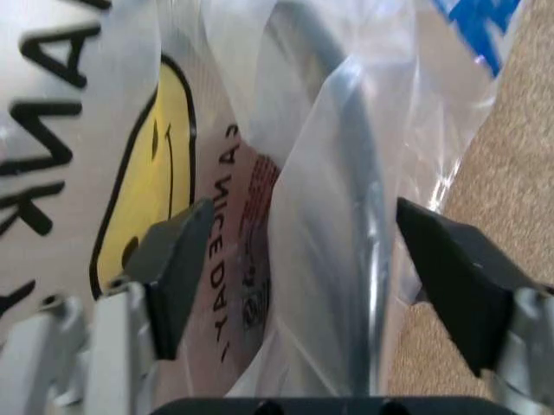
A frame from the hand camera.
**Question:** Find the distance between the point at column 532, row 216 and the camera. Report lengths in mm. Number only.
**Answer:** 276

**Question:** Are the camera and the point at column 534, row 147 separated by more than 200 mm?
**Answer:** yep

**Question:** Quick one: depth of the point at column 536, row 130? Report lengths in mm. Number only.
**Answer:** 288

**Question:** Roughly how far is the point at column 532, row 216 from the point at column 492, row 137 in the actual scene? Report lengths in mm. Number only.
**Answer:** 73

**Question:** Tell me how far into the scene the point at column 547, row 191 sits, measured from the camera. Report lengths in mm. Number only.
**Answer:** 275

